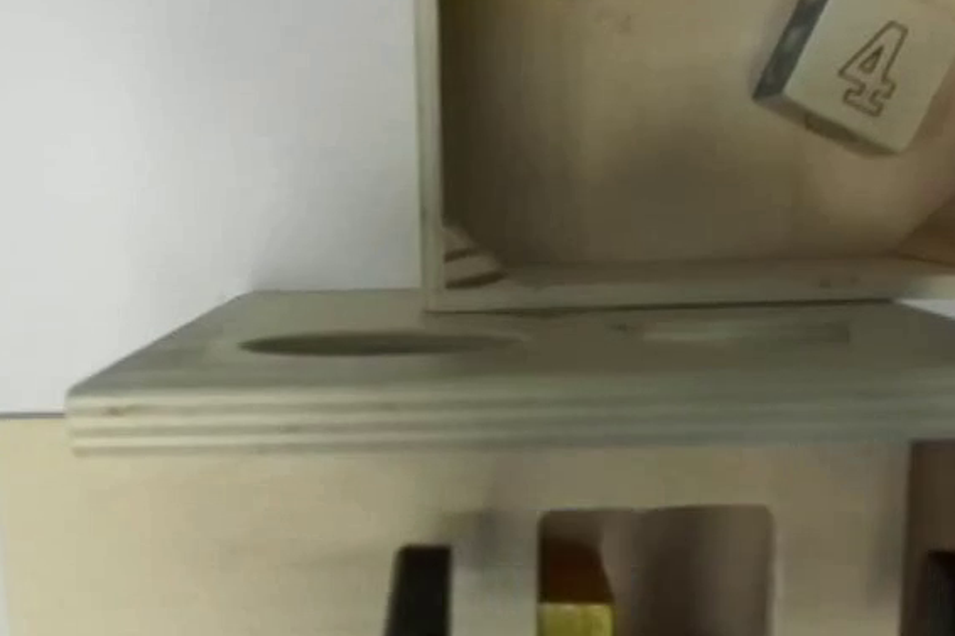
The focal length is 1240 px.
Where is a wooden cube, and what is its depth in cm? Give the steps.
Pixel: (864, 58)
Opposite edges: (786, 23), (935, 99)
Size in pixels = √((935 - 786)² + (99 - 23)²) = 167 px
Real size ≈ 3.7 cm
Depth = focal length · real size / size in pixels = 1240 · 3.7 / 167 = 27.5 cm
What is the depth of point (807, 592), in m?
0.181
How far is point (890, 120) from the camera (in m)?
0.272
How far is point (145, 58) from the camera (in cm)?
29.1
